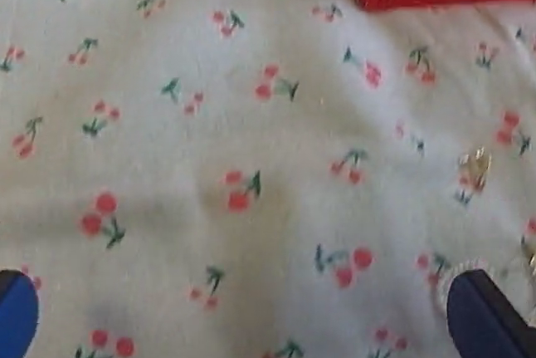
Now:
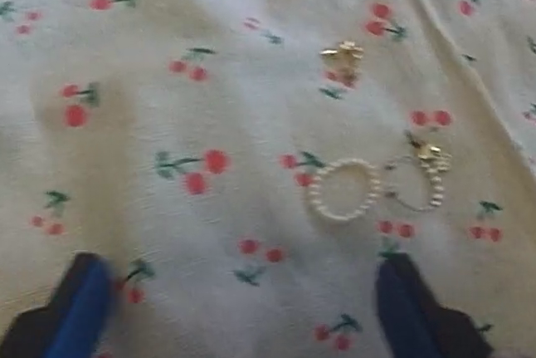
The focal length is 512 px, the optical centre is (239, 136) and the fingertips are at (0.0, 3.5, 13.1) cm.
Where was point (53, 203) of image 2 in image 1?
[211, 281]
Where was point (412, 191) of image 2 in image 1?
[521, 294]
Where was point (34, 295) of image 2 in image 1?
out of view
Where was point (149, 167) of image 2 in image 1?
[305, 260]
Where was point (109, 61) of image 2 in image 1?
[270, 153]
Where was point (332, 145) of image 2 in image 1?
[459, 249]
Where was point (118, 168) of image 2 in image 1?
[275, 257]
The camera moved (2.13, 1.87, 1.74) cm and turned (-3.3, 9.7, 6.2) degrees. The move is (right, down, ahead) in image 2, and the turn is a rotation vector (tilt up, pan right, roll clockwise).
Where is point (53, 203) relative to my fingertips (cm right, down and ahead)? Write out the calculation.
In image 1: (211, 281)
Lens distortion: too large to triangulate
Estimated depth: about 13.0 cm
Right of the camera: about -5.0 cm
Down from the camera: about 1.8 cm
From the fingertips = (right, down, depth) - fingertips = (-5.0, 1.8, 13.0) - (0.0, 3.5, 13.1) = (-5.0, -1.7, -0.1) cm
Between the fingers? maybe
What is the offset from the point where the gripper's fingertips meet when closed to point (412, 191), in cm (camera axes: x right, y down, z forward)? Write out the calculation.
In image 1: (521, 294)
Lens distortion: too large to triangulate
Estimated depth: about 14.4 cm
Right of the camera: about 5.1 cm
Down from the camera: about 1.6 cm
From the fingertips = (right, down, depth) - fingertips = (5.1, 1.6, 14.4) - (0.0, 3.5, 13.1) = (5.1, -1.9, 1.3) cm
Between the fingers? no
